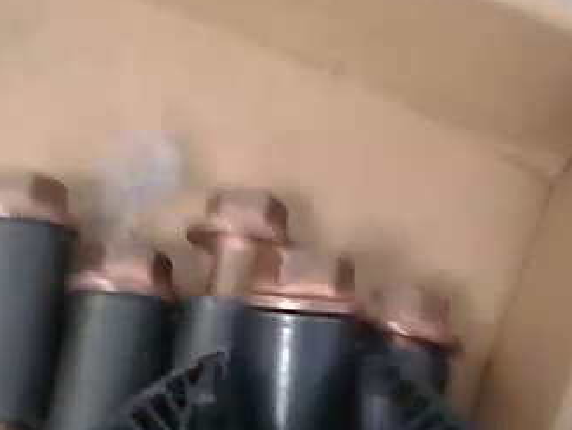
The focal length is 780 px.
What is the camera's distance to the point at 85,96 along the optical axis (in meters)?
0.174

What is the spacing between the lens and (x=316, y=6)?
0.157m

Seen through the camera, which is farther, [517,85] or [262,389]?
[517,85]

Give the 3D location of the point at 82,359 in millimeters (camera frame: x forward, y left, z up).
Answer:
(137, 35, -25)

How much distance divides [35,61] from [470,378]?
116mm

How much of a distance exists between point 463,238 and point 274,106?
5.0 cm

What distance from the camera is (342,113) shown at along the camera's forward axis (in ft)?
0.568

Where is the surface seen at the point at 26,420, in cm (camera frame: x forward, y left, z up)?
(13.7, 4.5, -3.6)

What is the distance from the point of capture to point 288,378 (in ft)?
0.383

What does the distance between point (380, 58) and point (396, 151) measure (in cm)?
2.1

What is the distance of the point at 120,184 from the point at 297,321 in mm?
66

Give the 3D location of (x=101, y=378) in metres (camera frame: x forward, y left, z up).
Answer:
(0.136, 0.032, -0.028)

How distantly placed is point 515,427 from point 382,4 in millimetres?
81

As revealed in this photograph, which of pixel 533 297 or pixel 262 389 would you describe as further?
pixel 533 297

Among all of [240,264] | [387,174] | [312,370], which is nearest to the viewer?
[312,370]

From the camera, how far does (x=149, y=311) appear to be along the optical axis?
14.2cm

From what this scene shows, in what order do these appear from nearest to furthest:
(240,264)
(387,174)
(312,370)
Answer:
(312,370)
(240,264)
(387,174)

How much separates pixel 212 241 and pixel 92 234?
0.028m

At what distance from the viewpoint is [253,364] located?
0.118 m

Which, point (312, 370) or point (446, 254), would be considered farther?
point (446, 254)

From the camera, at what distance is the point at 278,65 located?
6.93 inches

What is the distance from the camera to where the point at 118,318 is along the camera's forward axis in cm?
14.0

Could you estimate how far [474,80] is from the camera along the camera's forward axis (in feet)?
0.513
